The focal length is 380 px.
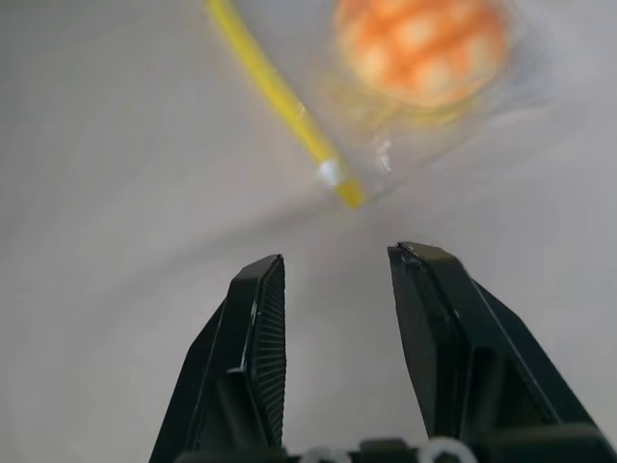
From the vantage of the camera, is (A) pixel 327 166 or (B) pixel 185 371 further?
(A) pixel 327 166

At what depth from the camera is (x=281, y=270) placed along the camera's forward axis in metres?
0.10

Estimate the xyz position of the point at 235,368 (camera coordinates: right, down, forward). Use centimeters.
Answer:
(-1.1, 2.2, 6.0)

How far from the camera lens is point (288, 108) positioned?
194 mm

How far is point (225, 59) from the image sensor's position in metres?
0.20

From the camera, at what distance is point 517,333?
0.06m

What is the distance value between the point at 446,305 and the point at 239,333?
0.04 metres

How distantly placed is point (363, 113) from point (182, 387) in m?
0.17

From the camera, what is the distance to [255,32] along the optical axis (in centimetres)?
20.6

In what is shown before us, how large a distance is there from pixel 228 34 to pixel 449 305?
196 millimetres

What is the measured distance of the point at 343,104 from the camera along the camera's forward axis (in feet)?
0.64

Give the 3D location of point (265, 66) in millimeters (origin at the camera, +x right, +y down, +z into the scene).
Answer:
(-21, -88, 200)

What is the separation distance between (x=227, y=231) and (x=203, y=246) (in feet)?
0.04

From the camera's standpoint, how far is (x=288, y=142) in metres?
0.19

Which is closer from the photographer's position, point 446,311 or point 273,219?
point 446,311

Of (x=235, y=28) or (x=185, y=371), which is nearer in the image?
(x=185, y=371)

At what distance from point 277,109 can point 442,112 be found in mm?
86

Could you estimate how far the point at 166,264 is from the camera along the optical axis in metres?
0.16

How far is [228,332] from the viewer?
6.6cm

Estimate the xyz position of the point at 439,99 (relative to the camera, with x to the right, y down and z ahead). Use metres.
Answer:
(0.071, -0.069, 0.199)
